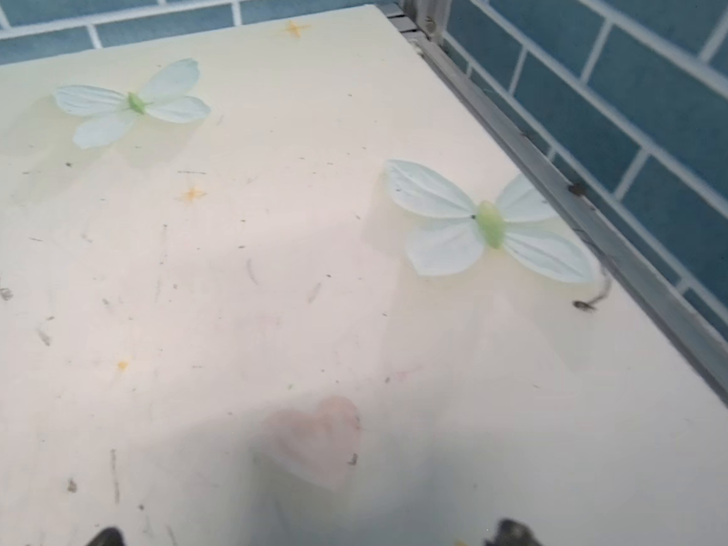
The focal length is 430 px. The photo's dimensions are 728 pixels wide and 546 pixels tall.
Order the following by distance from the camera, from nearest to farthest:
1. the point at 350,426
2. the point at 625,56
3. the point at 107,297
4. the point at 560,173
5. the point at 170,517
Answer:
the point at 170,517
the point at 350,426
the point at 107,297
the point at 625,56
the point at 560,173

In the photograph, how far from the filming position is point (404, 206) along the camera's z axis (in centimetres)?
24.2

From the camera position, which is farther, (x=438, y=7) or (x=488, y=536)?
(x=438, y=7)

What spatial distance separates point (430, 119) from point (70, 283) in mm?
234

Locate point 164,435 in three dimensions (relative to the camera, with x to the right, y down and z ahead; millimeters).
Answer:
(-77, 59, 152)

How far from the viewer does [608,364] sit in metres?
0.193

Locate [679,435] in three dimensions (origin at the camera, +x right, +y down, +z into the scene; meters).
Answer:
(0.116, 0.058, 0.177)

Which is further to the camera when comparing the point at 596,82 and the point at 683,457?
the point at 596,82

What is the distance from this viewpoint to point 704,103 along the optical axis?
0.266 meters

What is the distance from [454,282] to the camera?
8.35 inches

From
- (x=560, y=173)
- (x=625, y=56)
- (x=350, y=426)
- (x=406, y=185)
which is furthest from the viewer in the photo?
(x=560, y=173)

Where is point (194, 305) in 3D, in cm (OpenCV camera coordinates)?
(-8.0, 1.5, 18.9)

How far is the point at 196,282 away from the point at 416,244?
11.2 centimetres

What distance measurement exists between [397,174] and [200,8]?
0.856ft

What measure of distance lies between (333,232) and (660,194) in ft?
0.663

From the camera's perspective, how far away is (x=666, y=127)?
0.285 m

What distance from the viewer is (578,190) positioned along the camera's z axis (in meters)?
0.334

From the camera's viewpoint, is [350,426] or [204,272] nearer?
[350,426]

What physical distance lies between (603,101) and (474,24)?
0.490 feet

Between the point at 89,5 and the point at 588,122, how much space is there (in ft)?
1.298

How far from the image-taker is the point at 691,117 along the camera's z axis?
0.272 m

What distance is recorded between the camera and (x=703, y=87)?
0.870 feet

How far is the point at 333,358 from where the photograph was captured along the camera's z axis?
0.591ft
